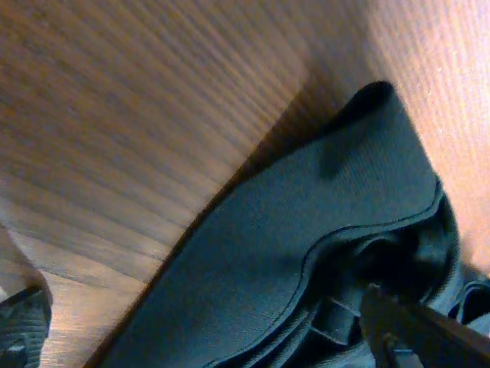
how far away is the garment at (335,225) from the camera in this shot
Its depth is about 133 mm.
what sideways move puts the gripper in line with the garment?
Something like 54 mm right.
